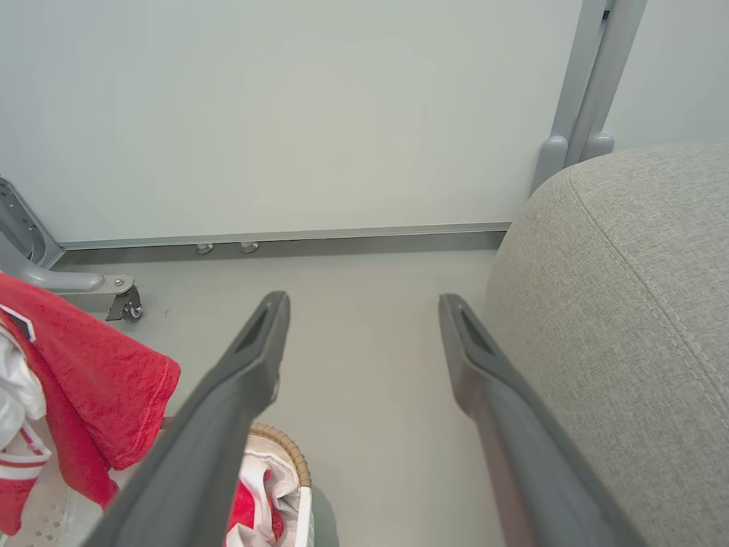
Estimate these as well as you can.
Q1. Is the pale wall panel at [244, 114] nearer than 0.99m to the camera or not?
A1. yes

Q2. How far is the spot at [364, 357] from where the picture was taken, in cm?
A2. Roughly 58.0cm.

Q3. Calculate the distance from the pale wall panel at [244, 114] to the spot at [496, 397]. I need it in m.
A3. roughly 0.584m

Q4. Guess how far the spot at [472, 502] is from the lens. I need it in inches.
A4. Estimated at 17.0in.

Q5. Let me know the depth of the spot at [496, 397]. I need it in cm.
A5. Maybe 7.5cm.

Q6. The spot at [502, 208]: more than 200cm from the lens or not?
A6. no

